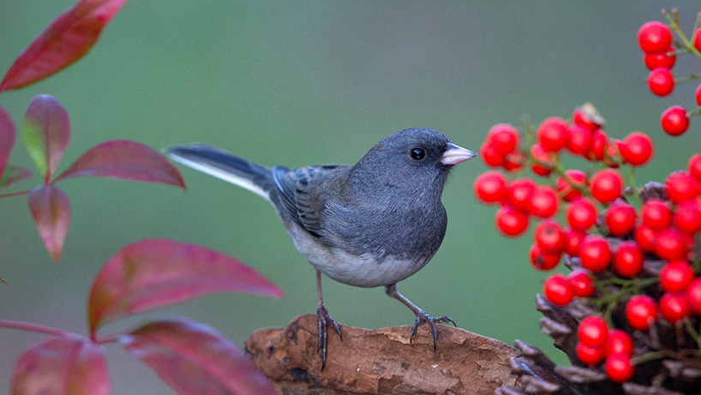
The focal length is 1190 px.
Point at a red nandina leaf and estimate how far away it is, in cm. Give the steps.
Position in the image: (166, 278)
Edge pixels: (91, 287), (266, 278)
Apparent span = sqrt((266 - 91)**2 + (287 - 278)**2) = 175 px
True span ~ 7.6 cm
Depth = focal length * true span / apparent span = 1190 * 7.6 / 175 = 51.7 cm
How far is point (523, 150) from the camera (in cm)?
55.6
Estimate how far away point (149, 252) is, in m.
0.52
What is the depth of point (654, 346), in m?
0.55
